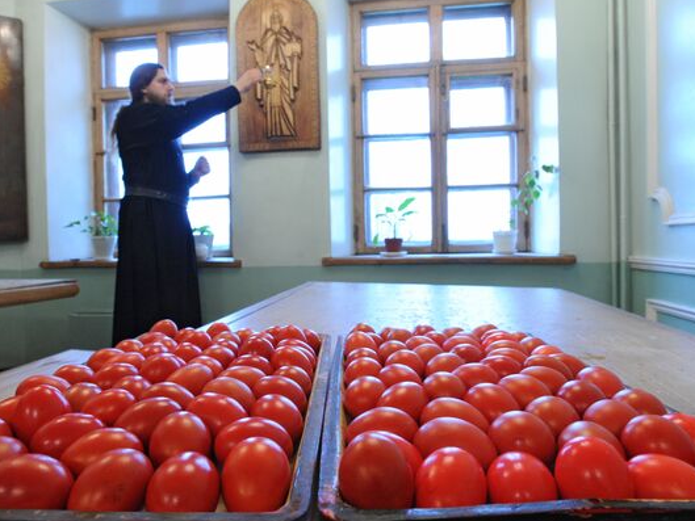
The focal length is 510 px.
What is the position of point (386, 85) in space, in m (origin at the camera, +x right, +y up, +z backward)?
(0.26, 1.19, -3.50)

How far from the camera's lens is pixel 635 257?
9.00 ft

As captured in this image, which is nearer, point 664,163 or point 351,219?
point 664,163

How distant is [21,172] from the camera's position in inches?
132

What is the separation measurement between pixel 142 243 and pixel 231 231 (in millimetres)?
737

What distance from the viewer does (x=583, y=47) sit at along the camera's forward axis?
2876 mm

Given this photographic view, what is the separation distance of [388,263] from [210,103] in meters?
1.36

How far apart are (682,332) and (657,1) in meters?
1.92

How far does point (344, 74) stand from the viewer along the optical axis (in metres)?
3.35

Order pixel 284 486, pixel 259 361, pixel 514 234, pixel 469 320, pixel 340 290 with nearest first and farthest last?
pixel 284 486, pixel 259 361, pixel 469 320, pixel 340 290, pixel 514 234

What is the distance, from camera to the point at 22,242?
339 cm

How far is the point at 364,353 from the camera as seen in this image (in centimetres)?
85

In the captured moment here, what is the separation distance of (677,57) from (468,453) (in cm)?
246

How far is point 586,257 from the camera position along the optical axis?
9.54ft

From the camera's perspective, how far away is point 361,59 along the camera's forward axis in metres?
3.49

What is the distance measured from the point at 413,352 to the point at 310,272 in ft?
7.68

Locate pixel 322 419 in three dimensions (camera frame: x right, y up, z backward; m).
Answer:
(-0.03, -0.18, -0.59)

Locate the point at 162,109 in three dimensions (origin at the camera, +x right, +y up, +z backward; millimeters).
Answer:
(-893, 727, -2447)

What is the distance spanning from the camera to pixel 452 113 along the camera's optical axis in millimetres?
3437

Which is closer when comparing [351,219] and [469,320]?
[469,320]

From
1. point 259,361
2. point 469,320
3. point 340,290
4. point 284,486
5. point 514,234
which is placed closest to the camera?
point 284,486

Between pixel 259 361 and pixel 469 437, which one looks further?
pixel 259 361

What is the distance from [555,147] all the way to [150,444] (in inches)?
115
